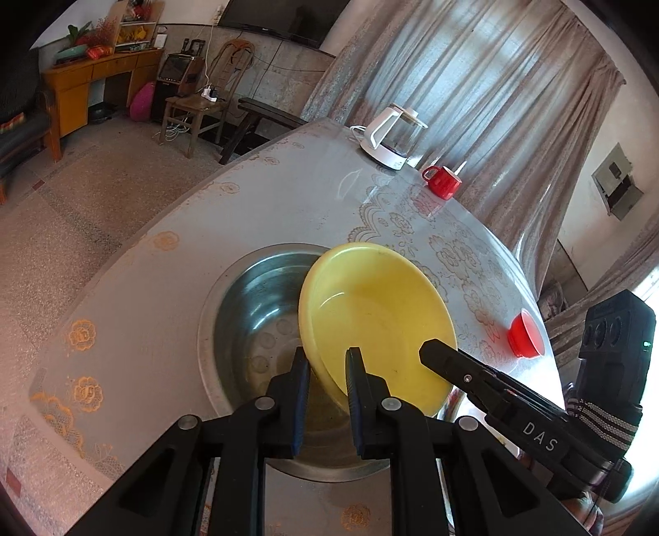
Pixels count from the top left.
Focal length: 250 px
Query: Estimate the distance from the camera to point column 232, row 272.
Result: 0.157m
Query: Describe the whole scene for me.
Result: A wide-angle view shows a table with a shiny floral-patterned surface, holding a metal basin, a yellow bowl, a small red cup-like bowl, a red mug and a kettle. Black gripper hardware comes in from the bottom and right edges. Behind the table are long curtains, a wooden desk, chairs and a speckled floor.
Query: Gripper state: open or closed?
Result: The gripper is open, with a clear gap between its two fingers.
Query: What's the straight distance from the yellow bowl at column 379, row 322 over to point column 414, row 426?
Result: 0.114m
Query: From where the camera sits, does the steel bowl at column 251, row 330 lie nearer than the small red bowl at column 526, row 336? Yes or no?
Result: yes
Query: Can you measure point column 351, row 90 to the steel bowl at column 251, row 330?
Result: 1.889m
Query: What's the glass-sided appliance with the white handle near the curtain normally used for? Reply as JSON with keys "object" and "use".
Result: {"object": "electric kettle", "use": "boiling water"}
